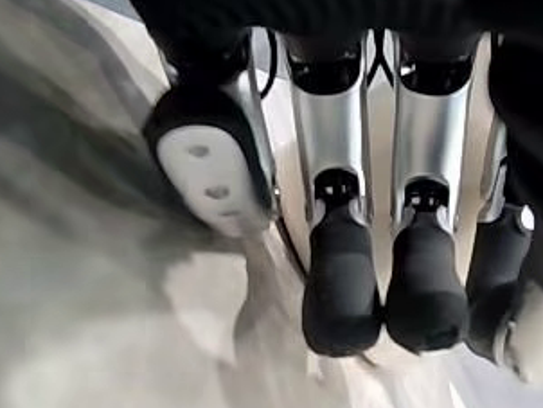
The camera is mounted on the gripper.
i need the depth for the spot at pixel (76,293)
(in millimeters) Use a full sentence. The spot at pixel (76,293) is at a depth of 79mm.
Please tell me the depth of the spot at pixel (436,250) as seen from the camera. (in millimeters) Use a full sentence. Seen from the camera, the spot at pixel (436,250) lies at a depth of 121mm.
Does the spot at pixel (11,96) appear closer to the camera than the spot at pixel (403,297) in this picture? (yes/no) Yes.
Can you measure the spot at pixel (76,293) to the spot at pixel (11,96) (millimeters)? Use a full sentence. As the crow flies, the spot at pixel (76,293) to the spot at pixel (11,96) is 30mm.
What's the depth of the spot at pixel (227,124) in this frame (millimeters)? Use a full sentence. The spot at pixel (227,124) appears at a camera distance of 89mm.
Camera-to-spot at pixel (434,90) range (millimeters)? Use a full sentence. The spot at pixel (434,90) has a depth from the camera of 110mm.
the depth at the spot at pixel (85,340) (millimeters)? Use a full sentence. In this image, the depth of the spot at pixel (85,340) is roughly 76mm.
